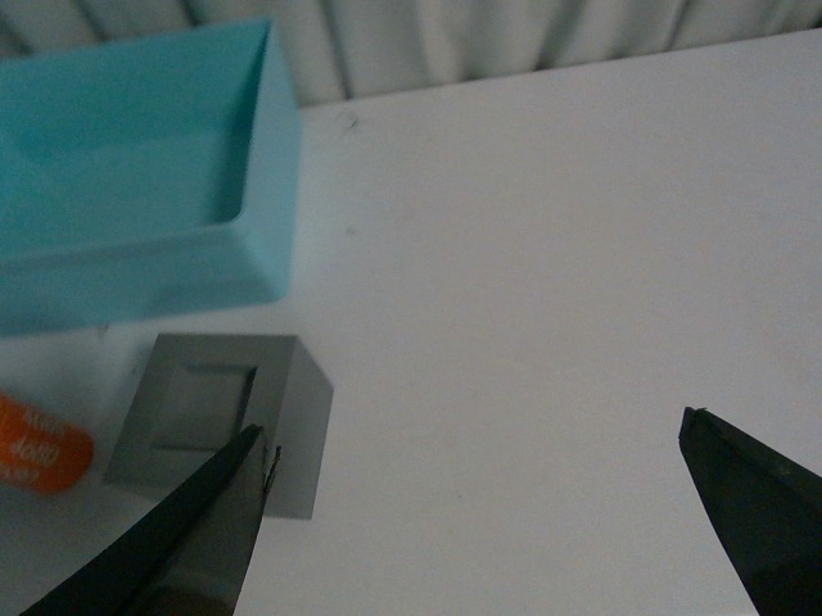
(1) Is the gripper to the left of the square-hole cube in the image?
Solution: Nope
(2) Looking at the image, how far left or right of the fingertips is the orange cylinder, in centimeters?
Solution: left 24.0
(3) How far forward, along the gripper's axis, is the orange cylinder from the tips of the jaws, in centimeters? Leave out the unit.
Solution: 15.4
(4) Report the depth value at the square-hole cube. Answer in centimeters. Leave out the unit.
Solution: 28.4
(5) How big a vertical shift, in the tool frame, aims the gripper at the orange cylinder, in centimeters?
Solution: down 16.1
